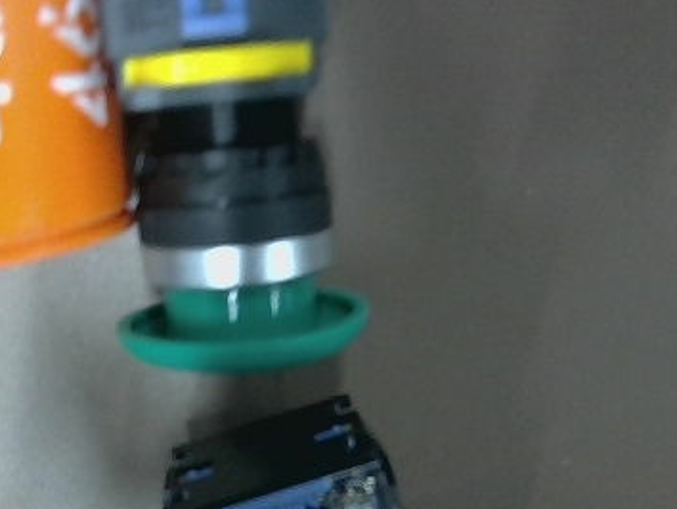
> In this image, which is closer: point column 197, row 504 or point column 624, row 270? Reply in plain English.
Of the two, point column 197, row 504 and point column 624, row 270, the one nearest the camera is point column 197, row 504.
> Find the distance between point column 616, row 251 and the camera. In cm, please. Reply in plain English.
The estimated depth of point column 616, row 251 from the camera is 16.2 cm.
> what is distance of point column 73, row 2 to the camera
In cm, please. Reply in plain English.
The depth at point column 73, row 2 is 11.3 cm.
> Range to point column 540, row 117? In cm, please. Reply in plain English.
The distance from the camera to point column 540, row 117 comes out to 15.6 cm.
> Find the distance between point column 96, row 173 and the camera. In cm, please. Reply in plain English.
The distance between the lens and point column 96, row 173 is 11.9 cm.
